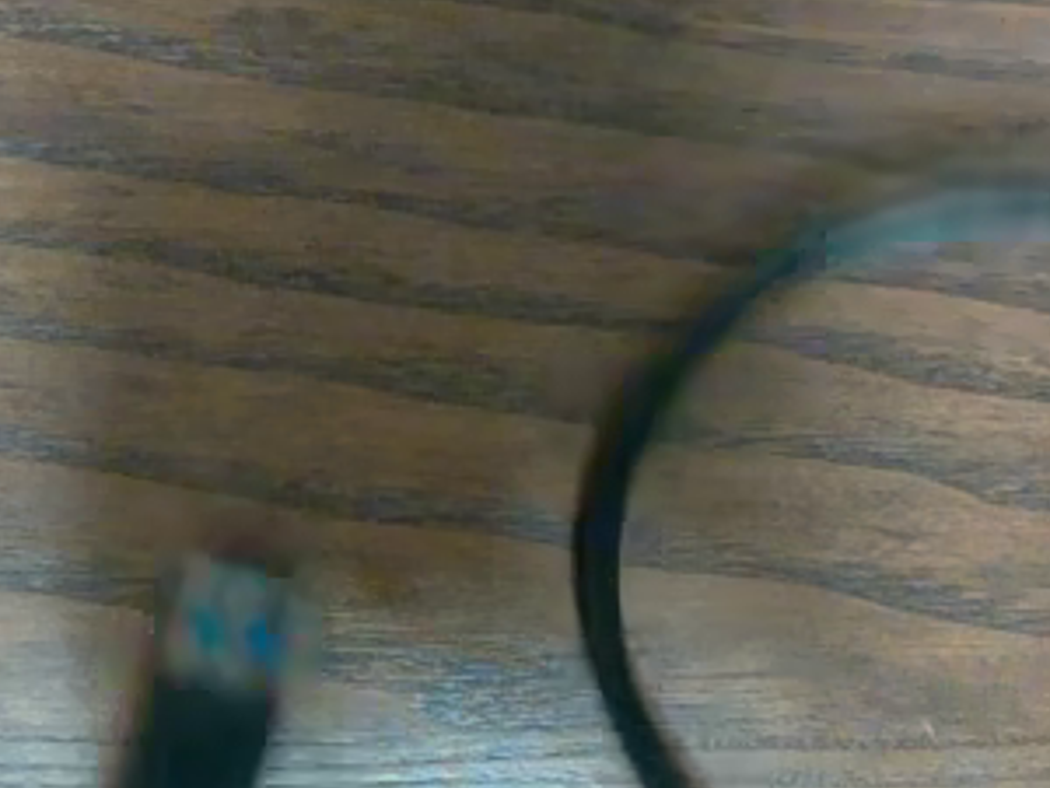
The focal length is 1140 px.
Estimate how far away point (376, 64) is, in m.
0.13
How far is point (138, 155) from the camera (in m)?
0.13
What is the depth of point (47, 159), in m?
0.13
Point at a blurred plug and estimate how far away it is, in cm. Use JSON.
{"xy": [211, 695], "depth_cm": 13.2}
